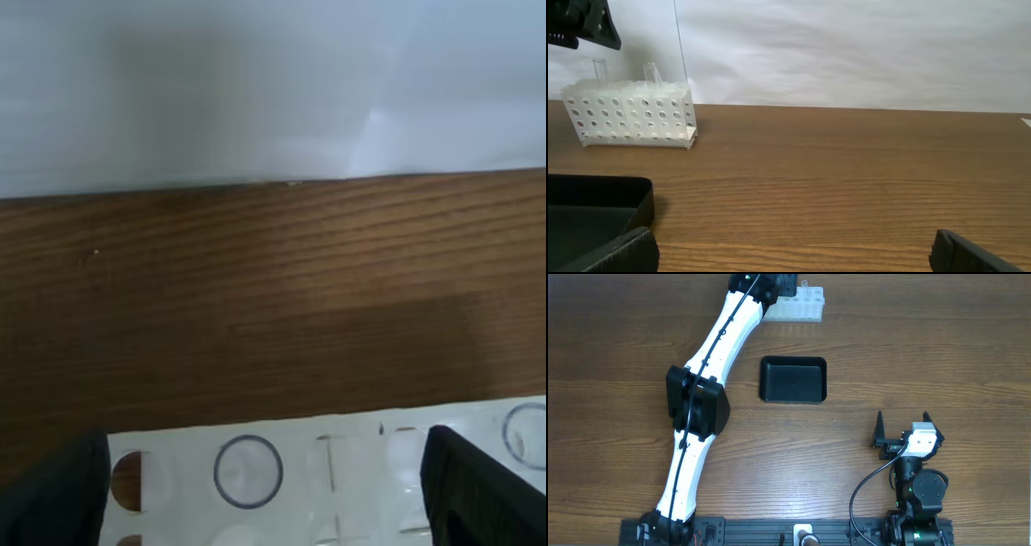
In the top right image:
### fingertips to the tray @ [578, 217], forward component along the gripper's axis only?
[A] 6.9 cm
[B] 17.8 cm
[C] 11.1 cm
B

### how far ahead along the gripper direction is the rack @ [631, 114]
[A] 63.6 cm
[B] 217.0 cm
[C] 34.4 cm
[D] 117.4 cm
C

### How big is the sideways gap from the hand to the rack @ [631, 114], and which way?
[A] 26.0 cm right
[B] 26.0 cm left
B

